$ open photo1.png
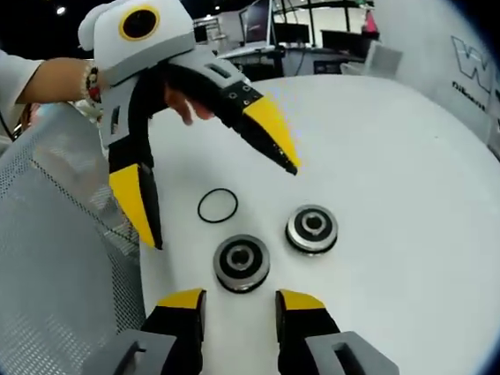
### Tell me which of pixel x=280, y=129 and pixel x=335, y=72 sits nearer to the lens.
pixel x=280, y=129

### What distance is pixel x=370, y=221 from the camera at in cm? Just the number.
15.2

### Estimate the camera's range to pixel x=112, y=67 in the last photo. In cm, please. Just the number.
8.1

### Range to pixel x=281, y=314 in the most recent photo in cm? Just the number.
7.7

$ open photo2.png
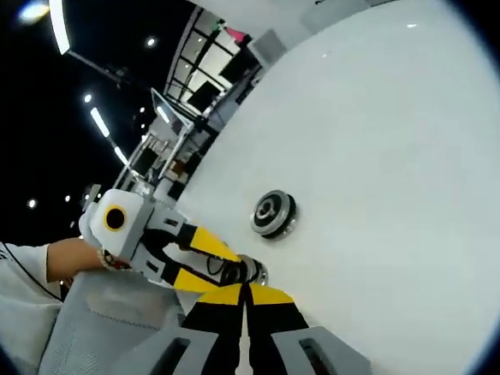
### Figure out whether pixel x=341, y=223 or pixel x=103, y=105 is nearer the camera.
pixel x=341, y=223

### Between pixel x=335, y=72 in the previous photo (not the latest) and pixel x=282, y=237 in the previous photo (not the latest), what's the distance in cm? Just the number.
220.5

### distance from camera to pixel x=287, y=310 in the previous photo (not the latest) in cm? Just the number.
7.6

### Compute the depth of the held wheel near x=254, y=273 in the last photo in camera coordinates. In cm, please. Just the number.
12.4

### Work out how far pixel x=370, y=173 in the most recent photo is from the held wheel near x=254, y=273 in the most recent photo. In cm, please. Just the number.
11.5

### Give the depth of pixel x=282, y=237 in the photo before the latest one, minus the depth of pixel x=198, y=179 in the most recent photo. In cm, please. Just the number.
-37.6

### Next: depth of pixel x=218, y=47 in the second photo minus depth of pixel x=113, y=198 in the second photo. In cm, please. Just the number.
248.9

